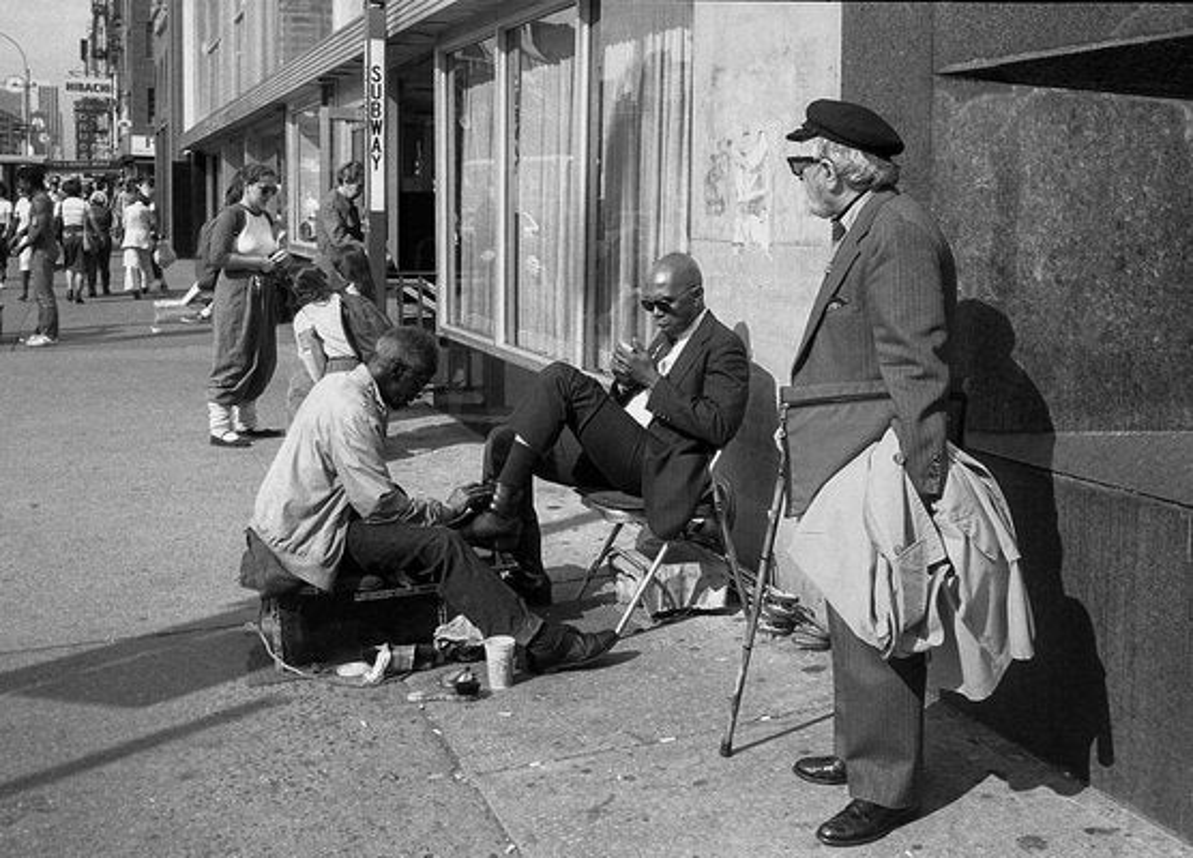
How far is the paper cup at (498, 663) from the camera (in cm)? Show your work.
Edges: (498, 635), (503, 690)
Actual size ~ 18.1 cm
Size in pixels = sqrt((503 - 498)**2 + (690 - 635)**2) = 55 px
Focal length ~ 1520 px
Depth = focal length * actual size / size in pixels = 1520 * 18.1 / 55 = 500.2 cm
